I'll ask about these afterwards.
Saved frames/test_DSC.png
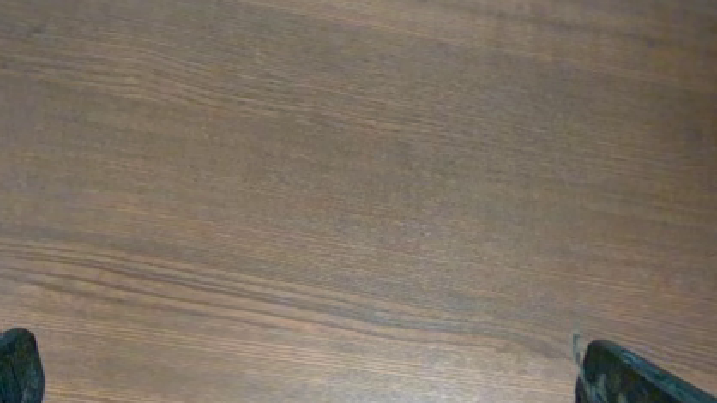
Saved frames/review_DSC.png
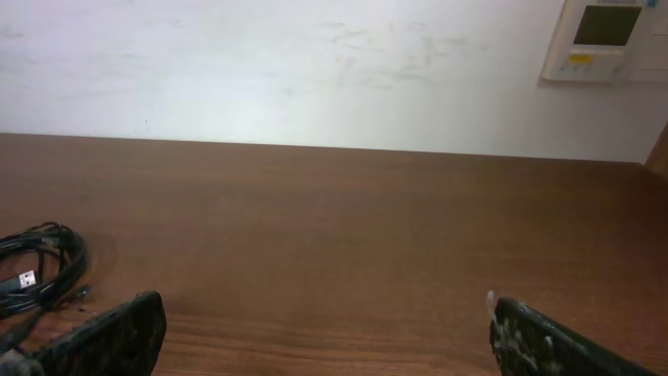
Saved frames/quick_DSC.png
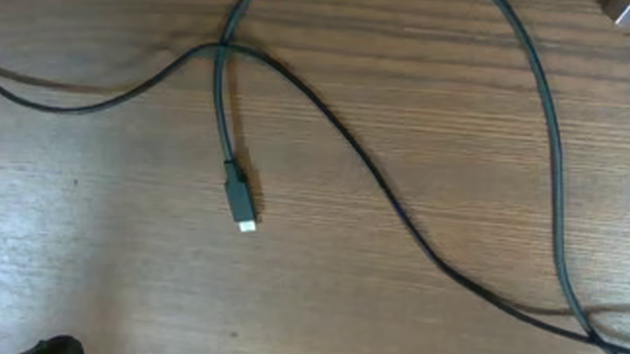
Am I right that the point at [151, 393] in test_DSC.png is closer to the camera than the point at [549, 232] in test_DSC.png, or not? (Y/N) Y
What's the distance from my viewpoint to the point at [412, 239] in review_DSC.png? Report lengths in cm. approx. 39.9 cm
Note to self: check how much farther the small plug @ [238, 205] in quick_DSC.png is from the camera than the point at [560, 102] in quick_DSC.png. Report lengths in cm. approx. 6.6 cm
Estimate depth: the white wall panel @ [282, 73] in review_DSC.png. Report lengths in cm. approx. 56.8 cm
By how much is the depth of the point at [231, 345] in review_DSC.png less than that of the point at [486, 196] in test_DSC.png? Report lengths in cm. 23.5 cm
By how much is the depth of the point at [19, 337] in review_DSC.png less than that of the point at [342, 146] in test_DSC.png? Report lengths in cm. 21.4 cm
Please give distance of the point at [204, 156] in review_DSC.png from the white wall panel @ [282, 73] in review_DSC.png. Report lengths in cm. approx. 19.3 cm
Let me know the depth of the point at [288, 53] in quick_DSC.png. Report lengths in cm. approx. 30.1 cm
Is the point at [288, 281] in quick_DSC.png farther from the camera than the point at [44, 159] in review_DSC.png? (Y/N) N
